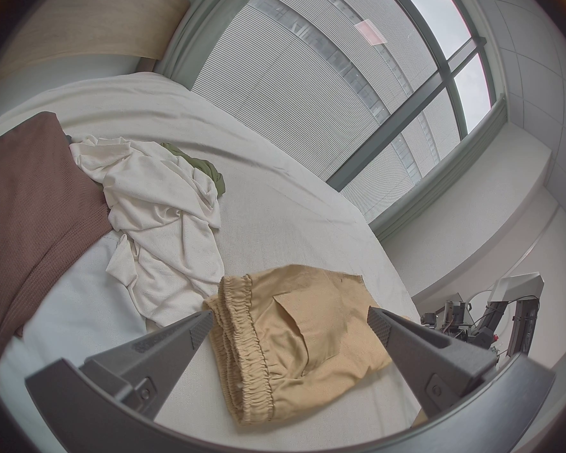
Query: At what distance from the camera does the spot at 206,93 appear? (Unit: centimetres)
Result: ~82.2cm
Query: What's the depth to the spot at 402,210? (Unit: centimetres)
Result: ~153.4cm
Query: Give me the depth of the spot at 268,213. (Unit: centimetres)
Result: ~41.0cm
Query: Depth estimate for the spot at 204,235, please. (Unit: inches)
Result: ~8.3in
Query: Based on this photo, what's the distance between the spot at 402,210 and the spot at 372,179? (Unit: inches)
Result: ~21.4in
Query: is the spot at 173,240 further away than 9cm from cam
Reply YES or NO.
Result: YES
